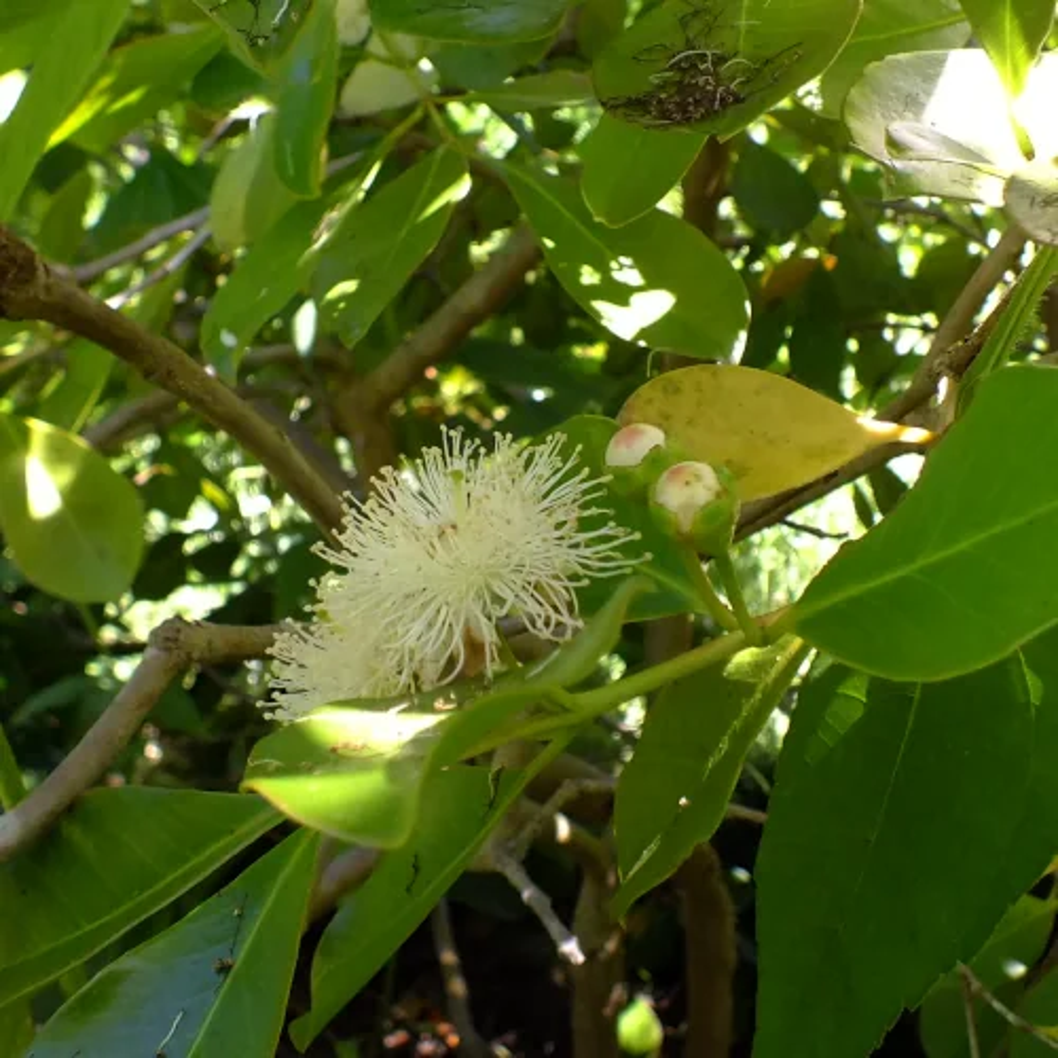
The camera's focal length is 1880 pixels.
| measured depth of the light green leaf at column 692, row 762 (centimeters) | 29.4 |
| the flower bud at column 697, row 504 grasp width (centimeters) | 1.1 |
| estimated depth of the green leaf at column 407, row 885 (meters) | 0.266 |
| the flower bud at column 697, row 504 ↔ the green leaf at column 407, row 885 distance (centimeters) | 6.8 |
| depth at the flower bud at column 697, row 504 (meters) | 0.259 |
